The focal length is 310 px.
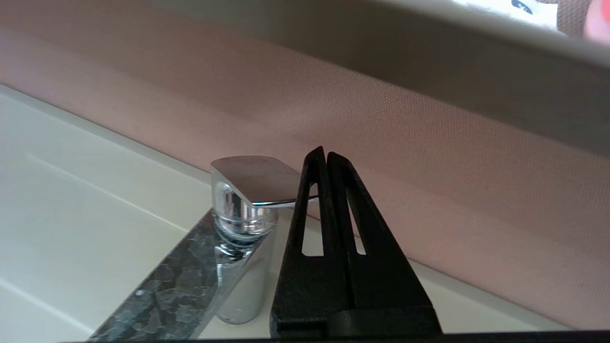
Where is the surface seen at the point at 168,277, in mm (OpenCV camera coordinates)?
(-67, 50, 147)

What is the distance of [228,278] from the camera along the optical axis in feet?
0.512

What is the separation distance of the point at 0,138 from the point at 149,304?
30.7cm

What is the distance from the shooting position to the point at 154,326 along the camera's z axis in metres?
0.131

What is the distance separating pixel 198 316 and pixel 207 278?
0.061 ft

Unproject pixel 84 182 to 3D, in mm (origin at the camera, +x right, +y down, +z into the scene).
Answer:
(-211, 9, 289)

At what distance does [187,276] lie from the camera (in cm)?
15.0

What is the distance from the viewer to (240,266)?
0.535 ft

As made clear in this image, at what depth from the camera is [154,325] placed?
13.1cm

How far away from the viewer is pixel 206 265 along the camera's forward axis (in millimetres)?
157

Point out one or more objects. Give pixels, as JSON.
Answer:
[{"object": "chrome tap handle", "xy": [258, 181]}]

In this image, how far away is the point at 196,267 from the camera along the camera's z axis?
154 mm

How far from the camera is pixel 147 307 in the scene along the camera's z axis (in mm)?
135
